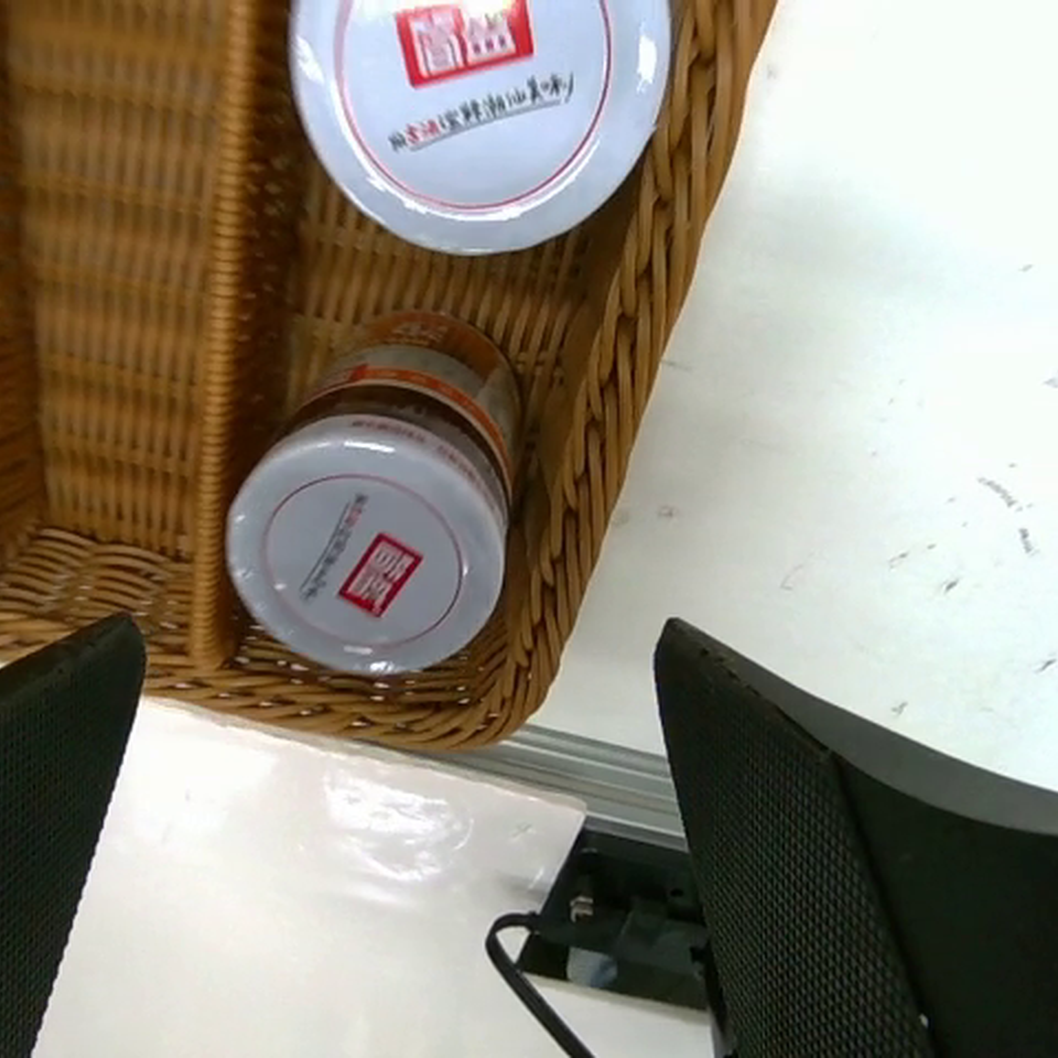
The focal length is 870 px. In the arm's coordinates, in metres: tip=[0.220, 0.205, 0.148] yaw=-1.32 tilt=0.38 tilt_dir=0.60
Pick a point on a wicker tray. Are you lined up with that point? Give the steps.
Wicker tray: at (47, 263)
Spot straight below the gripper: (427, 529)
Error right in the picture ~ -0.132 m
Error up in the picture ~ 0.030 m
Picture right, in the arm's axes = (cos(yaw), sin(yaw)) = (cos(-1.32), sin(-1.32)) = (0.248, -0.969)
Picture up, in the arm's axes = (-sin(yaw), cos(yaw)) = (0.969, 0.248)
Move = error right * picture right + error up * picture up = -0.132 * (0.248, -0.969) + 0.030 * (0.969, 0.248) = (-0.004, 0.135) m
Goal = tip + move = (0.220, 0.205) + (-0.004, 0.135) = (0.216, 0.340) m
Distance to move = sqrt((-0.004)**2 + 0.135**2) = 0.135 m
Lined up (within 0.02 m)? 0.135 >= 0.02, so no
